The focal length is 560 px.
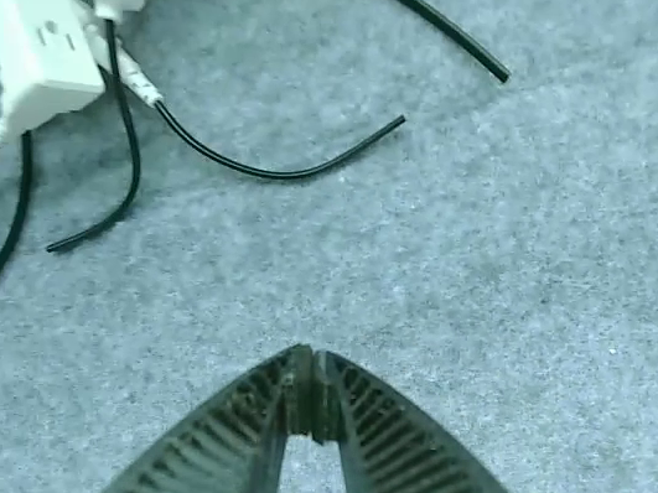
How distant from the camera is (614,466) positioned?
0.244m

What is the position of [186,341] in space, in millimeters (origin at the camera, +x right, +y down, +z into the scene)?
(-68, 45, 271)

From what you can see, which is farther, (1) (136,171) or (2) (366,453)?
(1) (136,171)

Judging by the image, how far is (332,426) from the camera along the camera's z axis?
0.366 ft

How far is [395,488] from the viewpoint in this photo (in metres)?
0.086

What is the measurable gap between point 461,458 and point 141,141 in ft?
0.734

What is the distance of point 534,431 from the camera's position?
0.248 m

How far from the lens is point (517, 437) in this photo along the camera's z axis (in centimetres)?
25.0

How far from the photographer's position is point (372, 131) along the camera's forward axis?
25.2 centimetres

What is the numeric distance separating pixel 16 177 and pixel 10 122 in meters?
0.040

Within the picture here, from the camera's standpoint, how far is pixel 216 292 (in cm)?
26.7

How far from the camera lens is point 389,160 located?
25.1 cm

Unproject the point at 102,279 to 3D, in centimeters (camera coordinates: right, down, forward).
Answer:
(-10.9, 1.6, 27.6)

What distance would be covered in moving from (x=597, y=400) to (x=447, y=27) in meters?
0.177

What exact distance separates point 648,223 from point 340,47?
15.5cm

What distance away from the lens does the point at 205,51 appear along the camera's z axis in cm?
26.2

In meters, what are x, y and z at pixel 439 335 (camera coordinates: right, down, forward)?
(0.050, 0.040, 0.252)

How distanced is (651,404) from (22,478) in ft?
1.000

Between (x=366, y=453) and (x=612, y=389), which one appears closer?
(x=366, y=453)

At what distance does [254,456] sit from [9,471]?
0.260 meters
